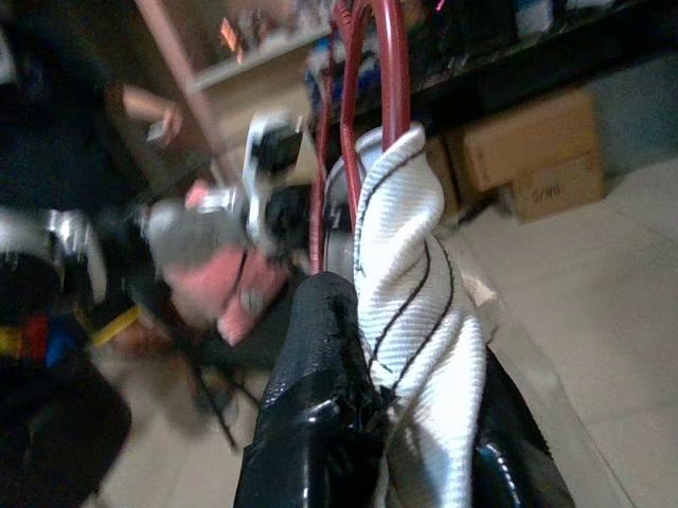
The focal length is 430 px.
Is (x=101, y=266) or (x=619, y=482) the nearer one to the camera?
(x=101, y=266)

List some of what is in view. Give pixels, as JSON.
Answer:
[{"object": "red hanger", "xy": [395, 85]}]

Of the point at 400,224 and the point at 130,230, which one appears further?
the point at 130,230

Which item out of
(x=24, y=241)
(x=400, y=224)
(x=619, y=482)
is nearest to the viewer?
(x=400, y=224)

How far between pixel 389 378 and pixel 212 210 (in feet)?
1.29

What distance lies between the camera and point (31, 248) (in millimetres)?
311

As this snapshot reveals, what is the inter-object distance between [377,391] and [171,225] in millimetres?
378

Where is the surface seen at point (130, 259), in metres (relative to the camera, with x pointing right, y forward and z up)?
(-0.188, 0.384, -0.012)

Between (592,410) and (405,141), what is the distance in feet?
3.44

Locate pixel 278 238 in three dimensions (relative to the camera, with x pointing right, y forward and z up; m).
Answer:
(-0.060, 0.420, 0.008)

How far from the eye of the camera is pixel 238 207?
1.402 feet

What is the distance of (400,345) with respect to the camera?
0.200 ft

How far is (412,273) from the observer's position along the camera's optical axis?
6.3cm

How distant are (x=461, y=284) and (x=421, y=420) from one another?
0.070 ft

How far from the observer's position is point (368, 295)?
63 mm

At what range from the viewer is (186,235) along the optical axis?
41.3cm

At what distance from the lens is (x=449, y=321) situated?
0.204 feet

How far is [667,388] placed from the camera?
88.1cm
